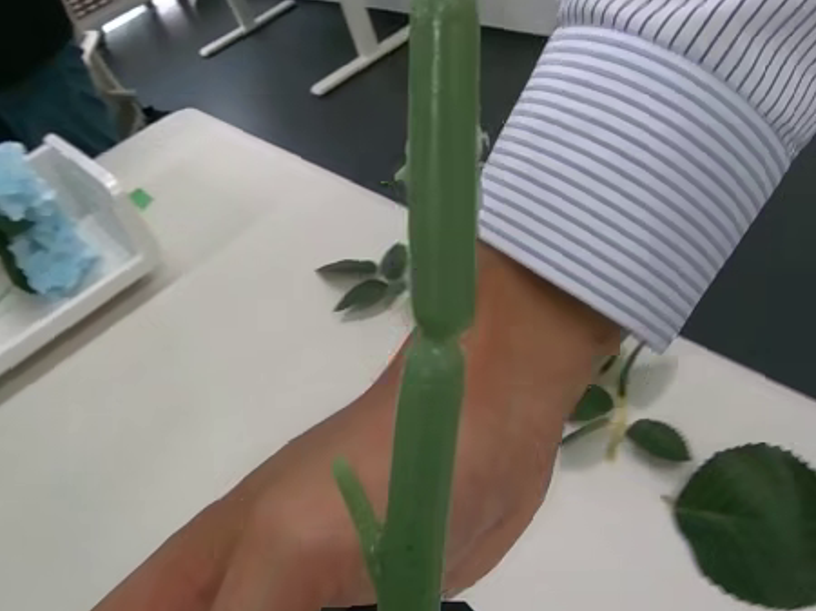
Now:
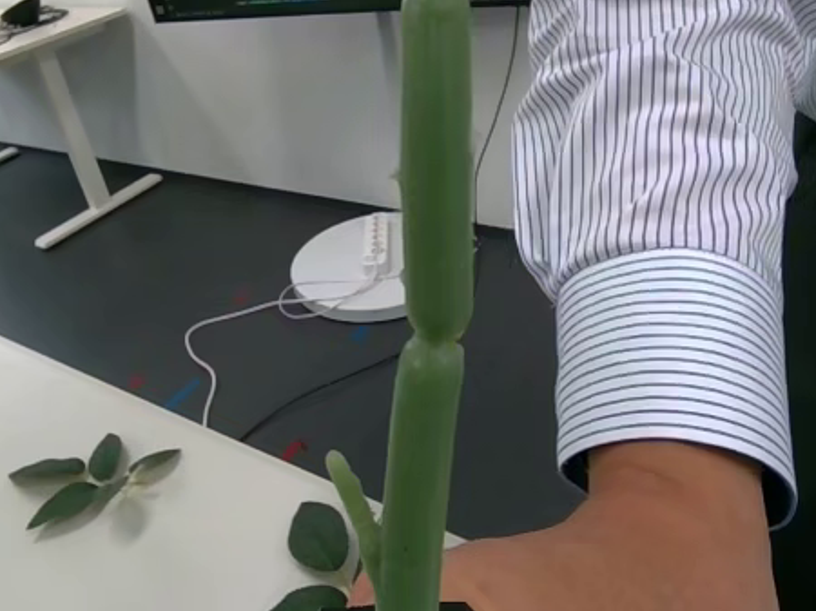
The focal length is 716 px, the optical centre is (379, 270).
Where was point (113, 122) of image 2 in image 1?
out of view
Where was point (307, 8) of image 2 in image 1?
out of view
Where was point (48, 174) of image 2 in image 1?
[321, 25]
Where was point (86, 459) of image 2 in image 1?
[377, 262]
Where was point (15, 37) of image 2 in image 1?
out of view
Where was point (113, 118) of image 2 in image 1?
out of view
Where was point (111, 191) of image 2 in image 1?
[379, 39]
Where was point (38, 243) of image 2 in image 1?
[314, 91]
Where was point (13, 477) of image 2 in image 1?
[319, 272]
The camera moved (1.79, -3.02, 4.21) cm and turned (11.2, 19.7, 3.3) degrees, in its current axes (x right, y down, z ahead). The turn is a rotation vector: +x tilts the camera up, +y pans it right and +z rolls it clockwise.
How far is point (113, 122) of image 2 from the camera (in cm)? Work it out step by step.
Same point in image 1: out of view, so can't triangulate
Depth ≈ 306.0 cm
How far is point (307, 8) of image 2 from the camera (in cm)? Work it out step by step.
Same point in image 1: out of view, so can't triangulate
Depth ≈ 179.6 cm
